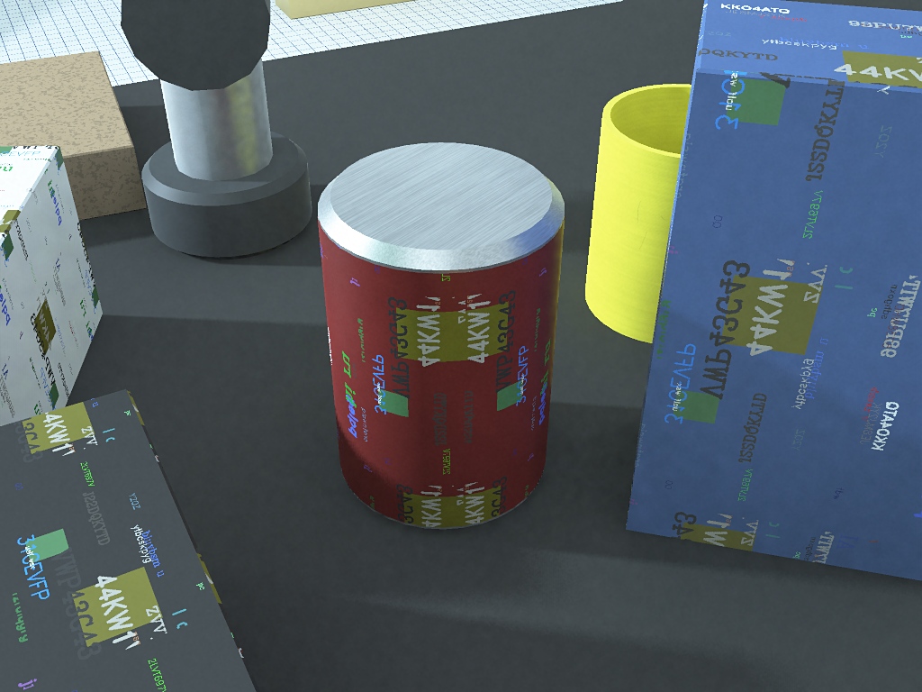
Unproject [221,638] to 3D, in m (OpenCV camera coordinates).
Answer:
(-0.050, 0.061, 0.208)

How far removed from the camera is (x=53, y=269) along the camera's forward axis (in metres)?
0.377

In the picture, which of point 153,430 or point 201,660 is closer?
point 201,660

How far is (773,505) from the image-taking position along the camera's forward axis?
31.6cm

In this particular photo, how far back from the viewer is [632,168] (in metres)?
0.383

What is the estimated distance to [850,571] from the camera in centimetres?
32.5

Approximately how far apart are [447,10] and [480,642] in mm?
2775

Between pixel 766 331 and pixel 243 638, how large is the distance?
0.178 meters

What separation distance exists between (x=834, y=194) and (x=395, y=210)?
11.9 cm

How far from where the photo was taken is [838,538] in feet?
1.043

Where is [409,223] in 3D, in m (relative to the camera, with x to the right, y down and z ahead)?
(-0.015, -0.035, 0.283)

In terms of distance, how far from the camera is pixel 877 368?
0.912 feet

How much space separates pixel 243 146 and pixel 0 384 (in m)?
0.173

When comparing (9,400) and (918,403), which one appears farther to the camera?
(9,400)

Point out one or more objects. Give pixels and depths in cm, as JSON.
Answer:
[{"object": "can", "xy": [441, 328], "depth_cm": 28.3}]

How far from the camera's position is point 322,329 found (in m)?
0.428

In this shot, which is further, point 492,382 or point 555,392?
point 555,392

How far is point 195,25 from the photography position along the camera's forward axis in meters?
0.408
